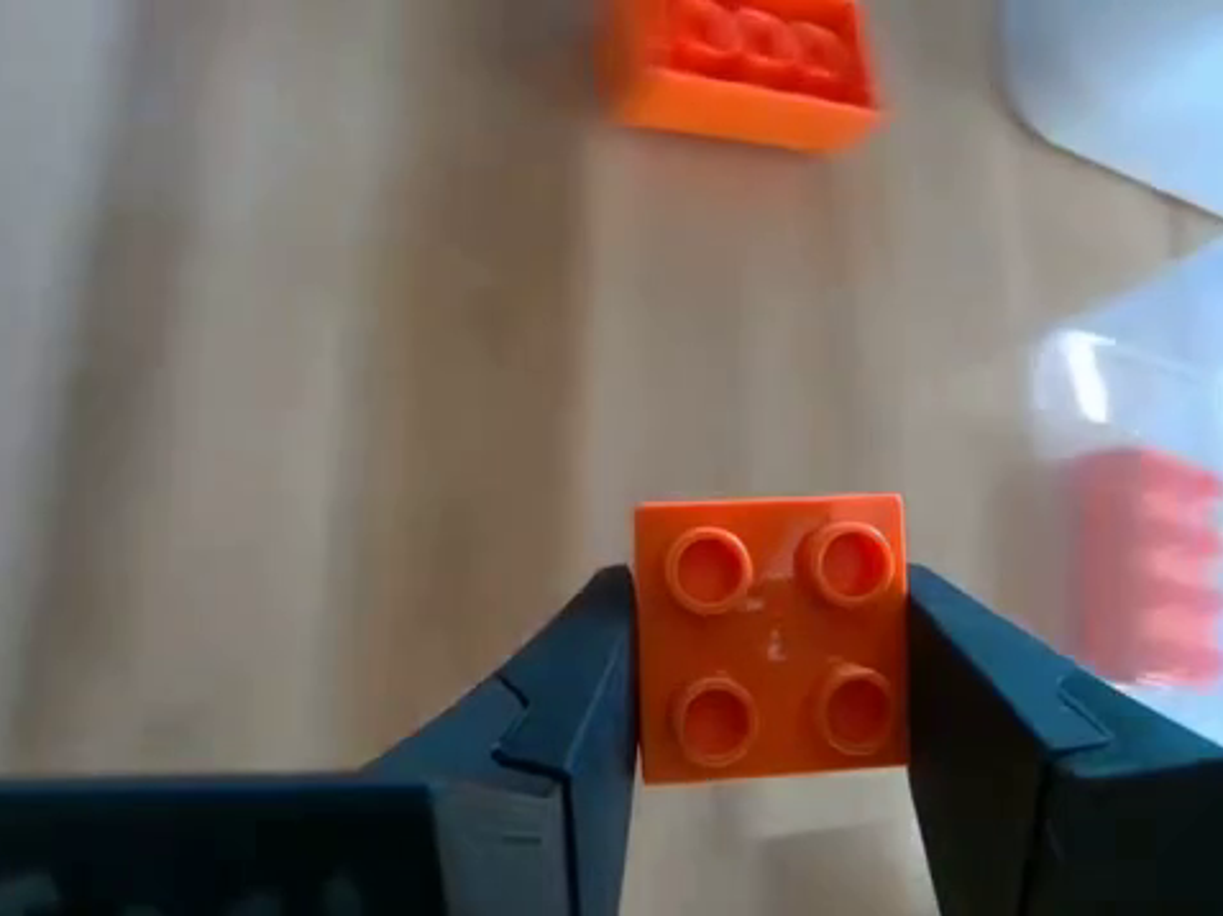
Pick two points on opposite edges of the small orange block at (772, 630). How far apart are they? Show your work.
Physical size ≈ 3.0 cm
Edges: (768, 501), (778, 774)
Size in pixels = √((778 - 768)² + (774 - 501)²) = 273 px
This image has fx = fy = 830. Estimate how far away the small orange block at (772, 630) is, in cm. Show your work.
Depth = focal length × physical size / size in pixels = 830 × 3.0 / 273 = 9.1 cm
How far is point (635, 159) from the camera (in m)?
0.19
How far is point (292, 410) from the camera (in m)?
0.14
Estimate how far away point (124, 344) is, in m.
0.13
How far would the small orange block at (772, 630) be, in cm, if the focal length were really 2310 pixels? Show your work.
Depth = focal length × physical size / size in pixels = 2310 × 3.0 / 273 = 25.4 cm
